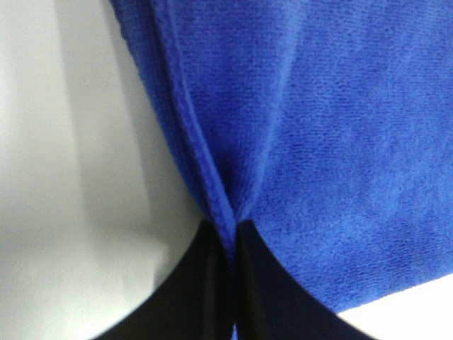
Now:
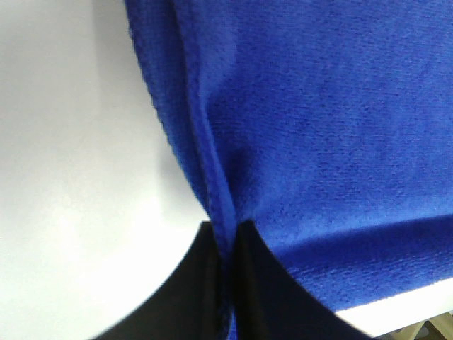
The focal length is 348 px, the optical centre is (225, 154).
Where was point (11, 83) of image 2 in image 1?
out of view
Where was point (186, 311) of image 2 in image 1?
on the gripper
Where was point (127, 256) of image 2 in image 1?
out of view
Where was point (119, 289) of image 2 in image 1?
out of view
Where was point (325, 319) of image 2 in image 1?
on the gripper
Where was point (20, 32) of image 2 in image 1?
out of view
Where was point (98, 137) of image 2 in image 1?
out of view
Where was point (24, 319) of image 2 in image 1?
out of view
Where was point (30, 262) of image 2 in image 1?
out of view
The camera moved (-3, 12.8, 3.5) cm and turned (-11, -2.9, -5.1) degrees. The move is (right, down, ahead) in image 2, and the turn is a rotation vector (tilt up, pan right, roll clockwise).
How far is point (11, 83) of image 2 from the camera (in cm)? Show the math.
Same point in image 1: out of view, so can't triangulate
Estimated depth ≈ 11.0 cm
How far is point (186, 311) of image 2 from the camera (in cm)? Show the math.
Same point in image 1: it moves with the camera, so can't triangulate
Estimated depth ≈ 6.8 cm
